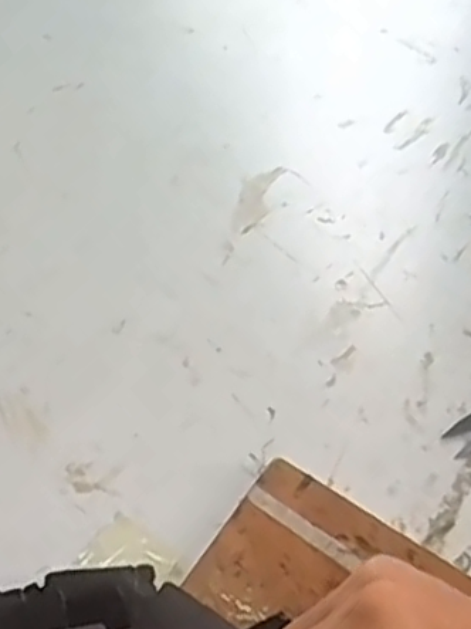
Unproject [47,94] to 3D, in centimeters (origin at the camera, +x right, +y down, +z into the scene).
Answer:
(-16.0, -18.6, 68.2)

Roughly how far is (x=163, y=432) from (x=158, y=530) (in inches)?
2.28

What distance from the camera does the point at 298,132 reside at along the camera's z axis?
65.9cm

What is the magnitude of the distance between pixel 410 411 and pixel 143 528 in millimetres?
169

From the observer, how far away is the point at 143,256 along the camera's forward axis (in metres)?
0.574

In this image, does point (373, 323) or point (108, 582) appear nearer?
point (108, 582)

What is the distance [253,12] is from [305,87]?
12.3cm

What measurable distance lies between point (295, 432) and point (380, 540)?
0.080 meters

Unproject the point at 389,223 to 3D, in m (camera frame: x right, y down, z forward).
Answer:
(0.110, -0.065, 0.591)

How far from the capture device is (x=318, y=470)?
474 millimetres

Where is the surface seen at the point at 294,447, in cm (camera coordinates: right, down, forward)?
(3.3, 7.5, 48.2)

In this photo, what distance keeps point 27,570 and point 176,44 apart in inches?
18.95

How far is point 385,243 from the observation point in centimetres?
58.3

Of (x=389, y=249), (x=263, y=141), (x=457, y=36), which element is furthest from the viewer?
(x=457, y=36)

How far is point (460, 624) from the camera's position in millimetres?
251

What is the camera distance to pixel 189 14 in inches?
29.85

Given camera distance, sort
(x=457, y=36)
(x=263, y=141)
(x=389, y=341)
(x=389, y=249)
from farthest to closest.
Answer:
(x=457, y=36)
(x=263, y=141)
(x=389, y=249)
(x=389, y=341)

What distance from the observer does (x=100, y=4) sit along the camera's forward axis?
76.8cm

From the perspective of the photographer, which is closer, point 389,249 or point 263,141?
point 389,249

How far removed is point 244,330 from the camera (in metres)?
0.531

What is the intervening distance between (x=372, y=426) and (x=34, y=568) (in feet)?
0.662

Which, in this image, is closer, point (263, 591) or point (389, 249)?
point (263, 591)

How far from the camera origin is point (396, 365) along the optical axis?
51.7cm
